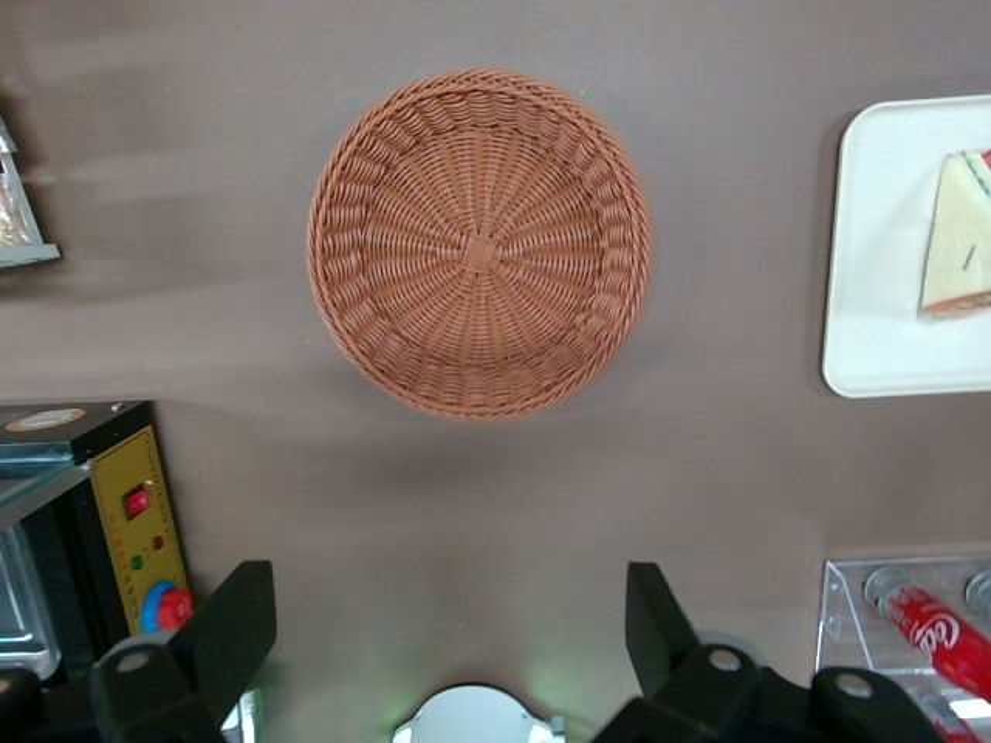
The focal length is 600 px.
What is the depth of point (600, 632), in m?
0.676
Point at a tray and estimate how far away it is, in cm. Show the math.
Position in the image: (877, 249)
Endpoints: (906, 101), (906, 393)
Span in the image = 393 − 101 = 292 px
Actual span ≈ 26.8 cm
Distance = focal length × actual span ÷ span in the image = 600 × 26.8 ÷ 292 = 55.1 cm
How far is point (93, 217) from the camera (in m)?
0.564
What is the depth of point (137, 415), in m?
0.586
